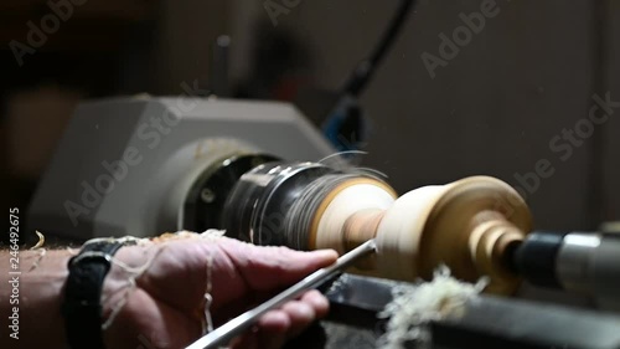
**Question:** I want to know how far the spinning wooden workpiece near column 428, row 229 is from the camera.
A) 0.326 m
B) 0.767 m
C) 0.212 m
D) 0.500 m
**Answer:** B

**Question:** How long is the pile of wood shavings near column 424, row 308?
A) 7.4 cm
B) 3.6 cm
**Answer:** A

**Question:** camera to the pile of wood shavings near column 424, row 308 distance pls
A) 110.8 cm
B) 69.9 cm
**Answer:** B

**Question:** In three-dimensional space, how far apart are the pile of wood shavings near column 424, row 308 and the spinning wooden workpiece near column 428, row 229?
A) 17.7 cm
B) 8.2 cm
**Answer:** B

